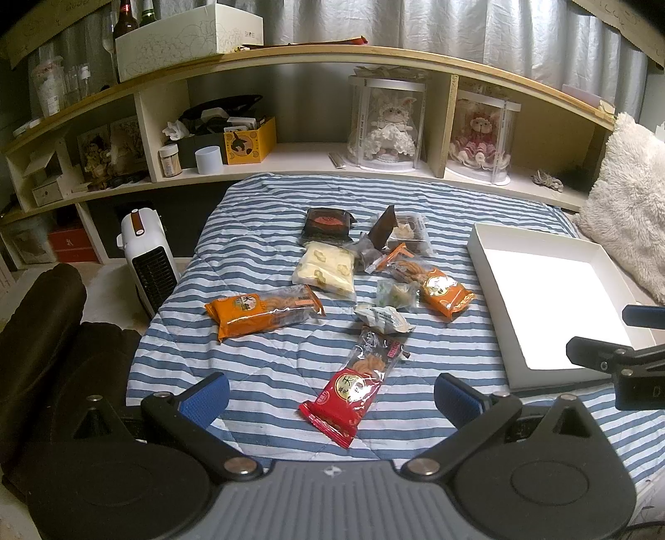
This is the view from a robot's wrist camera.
Could you estimate how far the bed at [266, 232] is from the camera, in centimetres? Tell me briefly. Answer: The bed at [266, 232] sits 49.2 cm from the camera.
Between the small crumpled wrapper at [384, 317] and the bed at [266, 232], what's the distance, in centimetres? Answer in a sentence. Answer: Going straight from the small crumpled wrapper at [384, 317] to the bed at [266, 232] covers 26.1 cm.
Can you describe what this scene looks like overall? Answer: Several packaged items, some in bright wrappers, are scattered on a striped cloth next to a shallow white box. Behind them is a curved wooden shelf holding boxes and display cases, with a silvery curtain at the back. Dark gripper parts reach in from the bottom and right edges.
From this vantage point, how far off is pixel [328, 443], in centimetres? Tell me briefly. Answer: Pixel [328, 443] lies at roughly 27.3 cm from the camera.
Compare the depth of the red pack at [353, 391] and pixel [182, 432]; which is closer to the camera? Answer in a sentence. Answer: Looking at the red pack at [353, 391] and pixel [182, 432], what sits nearer the lens is pixel [182, 432].
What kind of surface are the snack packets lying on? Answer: A blue and white striped cloth
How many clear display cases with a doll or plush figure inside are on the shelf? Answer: Two
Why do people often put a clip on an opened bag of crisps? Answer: It keeps air and moisture out so the crisps stay crunchy for longer.
